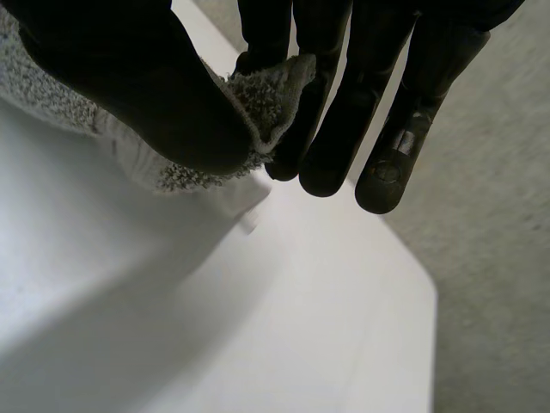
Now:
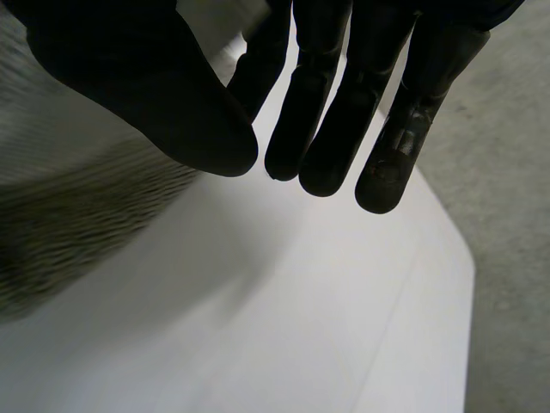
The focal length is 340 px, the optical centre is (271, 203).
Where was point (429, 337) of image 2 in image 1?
[395, 362]
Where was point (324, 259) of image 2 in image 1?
[303, 315]
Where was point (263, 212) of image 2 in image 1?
[254, 288]
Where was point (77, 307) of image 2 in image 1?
[151, 379]
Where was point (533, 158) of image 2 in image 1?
[465, 199]
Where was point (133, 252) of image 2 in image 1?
[176, 337]
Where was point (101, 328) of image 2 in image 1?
[166, 390]
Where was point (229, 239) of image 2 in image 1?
[234, 314]
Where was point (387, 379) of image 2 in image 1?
[360, 400]
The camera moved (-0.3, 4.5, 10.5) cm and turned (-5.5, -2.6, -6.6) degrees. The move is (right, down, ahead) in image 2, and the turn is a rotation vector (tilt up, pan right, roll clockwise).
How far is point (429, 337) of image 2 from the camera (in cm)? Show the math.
Match in image 1: (395, 362)
Lens distortion: small
Without the rotation = (395, 362) rotated by (5.5, 2.6, 6.6) degrees = (390, 340)
Shift in x = 390 - 429 = -39 px
Pixels from centre = 390 - 271 = 119 px
Depth = (focal length × move right - pixels from centre × move ahead) / shift = (340 × (-0.3) - 119 × 10.5) / (-39) = (-102 - 1249.5) / (-39) = -1351.5 / (-39) = 34.7 cm
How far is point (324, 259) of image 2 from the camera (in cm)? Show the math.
Match in image 1: (303, 315)
Lens distortion: small
Without the rotation = (303, 315) rotated by (5.5, 2.6, 6.6) degrees = (307, 284)
Shift in y = 284 - 259 = 25 px
Pixels from centre = 284 - 203 = 81 px
Depth = (focal length × move down - pixels from centre × move ahead) / shift = (340 × 4.5 - 81 × 10.5) / 25 = (1530 - 850.5) / 25 = 679.5 / 25 = 27.2 cm
